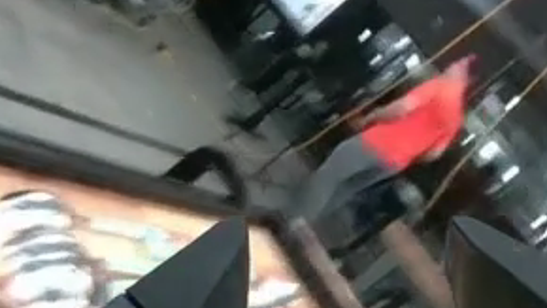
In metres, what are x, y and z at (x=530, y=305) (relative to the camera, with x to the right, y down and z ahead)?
(0.032, 0.019, 0.075)

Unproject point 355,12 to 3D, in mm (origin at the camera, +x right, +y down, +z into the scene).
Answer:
(719, -1236, 5279)

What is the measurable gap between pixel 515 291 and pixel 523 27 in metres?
5.29

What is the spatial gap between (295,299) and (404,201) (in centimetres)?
406.0

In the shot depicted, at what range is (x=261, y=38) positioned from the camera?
18.800 feet

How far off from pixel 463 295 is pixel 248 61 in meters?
5.79

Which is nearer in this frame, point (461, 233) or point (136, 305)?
point (136, 305)

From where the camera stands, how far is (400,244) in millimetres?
2079

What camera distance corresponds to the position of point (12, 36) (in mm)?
2737

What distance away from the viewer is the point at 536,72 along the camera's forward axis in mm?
4815

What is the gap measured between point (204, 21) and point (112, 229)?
565.8cm

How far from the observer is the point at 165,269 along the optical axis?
84 mm

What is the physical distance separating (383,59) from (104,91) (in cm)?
247.6

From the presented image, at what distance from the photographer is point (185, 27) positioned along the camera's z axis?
5.81 meters

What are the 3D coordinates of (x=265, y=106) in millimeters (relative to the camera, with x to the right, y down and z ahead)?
(-68, -412, 5297)

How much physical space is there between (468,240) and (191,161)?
68.0cm

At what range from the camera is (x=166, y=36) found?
16.564ft

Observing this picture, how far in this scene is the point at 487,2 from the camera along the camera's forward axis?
16.295ft

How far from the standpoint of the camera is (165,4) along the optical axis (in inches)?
207.27
